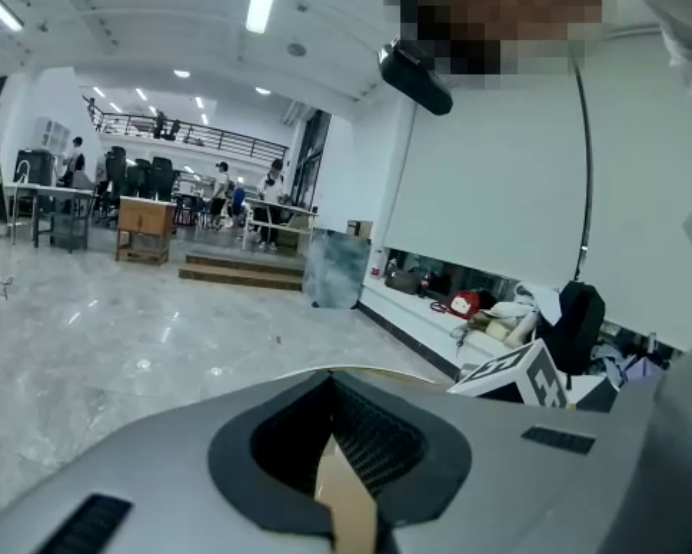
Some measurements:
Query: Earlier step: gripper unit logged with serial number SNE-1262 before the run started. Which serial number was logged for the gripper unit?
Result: SNE-1262
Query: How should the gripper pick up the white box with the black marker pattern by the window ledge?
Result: Grip opposite sides gently, keep the pattern uncovered.
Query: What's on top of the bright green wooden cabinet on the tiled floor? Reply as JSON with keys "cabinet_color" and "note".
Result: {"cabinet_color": "brown", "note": "The wooden cabinet is brown, not bright green, and I can't make out anything clearly sitting on top of it."}
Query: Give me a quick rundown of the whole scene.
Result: It's a bright, white indoor workspace with a shiny tiled floor, and a few people are standing around tables and dark chairs in the back, below a railed upper level. On the right, a ledge beneath large pale blinds is cluttered with bags, cloth and other items. The grey body of the gripper fills the bottom of the view.
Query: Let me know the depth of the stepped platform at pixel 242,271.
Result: The distance from the camera to the stepped platform at pixel 242,271 is 7.8 feet.
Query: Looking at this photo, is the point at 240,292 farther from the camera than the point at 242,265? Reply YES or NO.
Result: NO
